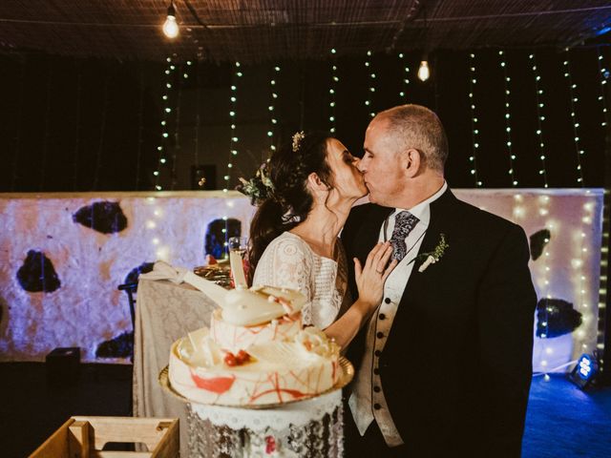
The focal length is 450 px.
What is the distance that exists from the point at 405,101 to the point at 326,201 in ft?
12.7

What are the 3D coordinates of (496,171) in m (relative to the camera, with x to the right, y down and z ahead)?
(2.39, -0.72, 5.60)

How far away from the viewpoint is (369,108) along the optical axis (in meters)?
5.69

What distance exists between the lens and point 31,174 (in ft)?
19.2

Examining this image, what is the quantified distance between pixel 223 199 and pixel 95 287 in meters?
1.87

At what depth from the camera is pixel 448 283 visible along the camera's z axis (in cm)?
191

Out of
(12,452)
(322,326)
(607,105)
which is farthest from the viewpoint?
(607,105)

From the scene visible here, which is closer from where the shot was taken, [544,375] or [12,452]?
[12,452]

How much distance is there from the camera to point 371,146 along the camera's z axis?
2.20 meters

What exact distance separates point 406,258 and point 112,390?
3.87 metres

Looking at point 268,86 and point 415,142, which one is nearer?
point 415,142

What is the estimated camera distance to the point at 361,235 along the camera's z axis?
2.33 m

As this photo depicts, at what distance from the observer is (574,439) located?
12.0ft

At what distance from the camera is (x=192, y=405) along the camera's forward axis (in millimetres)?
1323

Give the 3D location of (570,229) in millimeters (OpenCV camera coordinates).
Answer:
(3029, 5, 5137)

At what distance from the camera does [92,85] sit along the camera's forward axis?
5867 millimetres

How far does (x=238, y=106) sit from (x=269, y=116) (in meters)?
0.44

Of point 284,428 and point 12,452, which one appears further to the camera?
point 12,452

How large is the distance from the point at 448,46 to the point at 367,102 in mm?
1216

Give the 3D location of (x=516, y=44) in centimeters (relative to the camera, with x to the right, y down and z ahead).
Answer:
(260, -229, 556)

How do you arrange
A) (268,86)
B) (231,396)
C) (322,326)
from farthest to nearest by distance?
(268,86) > (322,326) > (231,396)

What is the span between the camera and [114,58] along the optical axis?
5906mm

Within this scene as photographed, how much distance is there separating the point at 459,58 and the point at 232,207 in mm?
3415
